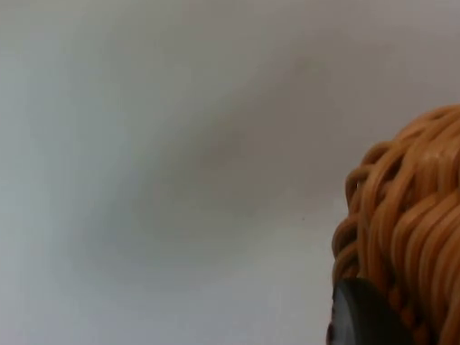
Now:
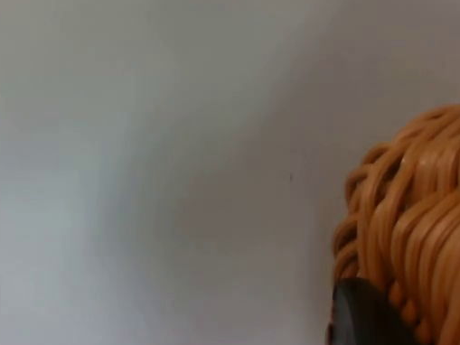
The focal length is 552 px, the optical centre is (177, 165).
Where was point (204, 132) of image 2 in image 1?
[255, 173]
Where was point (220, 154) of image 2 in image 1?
[260, 192]
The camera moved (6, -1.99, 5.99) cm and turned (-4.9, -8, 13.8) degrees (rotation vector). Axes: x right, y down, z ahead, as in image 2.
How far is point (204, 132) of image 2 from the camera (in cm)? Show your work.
Same point in image 1: (255, 173)
Lens distortion: small
Without the rotation = (255, 173) rotated by (4.9, 8, -13.8) degrees = (329, 97)
Parallax in x = 329 - 204 = 125 px
Pixels from centre = 329 - 177 = 152 px
Depth = (focal length × move right - pixels from centre × move ahead) / parallax = (552 × 6 - 152 × 5.99) / 125 = (3312 - 910.48) / 125 = 2401.52 / 125 = 19.2 cm
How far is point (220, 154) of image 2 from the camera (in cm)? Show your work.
Same point in image 1: (260, 192)
Lens distortion: small
Without the rotation = (260, 192) rotated by (4.9, 8, -13.8) degrees = (339, 115)
Parallax in x = 339 - 220 = 119 px
Pixels from centre = 339 - 177 = 162 px
Depth = (focal length × move right - pixels from centre × move ahead) / parallax = (552 × 6 - 162 × 5.99) / 119 = (3312 - 970.38) / 119 = 2341.62 / 119 = 19.7 cm
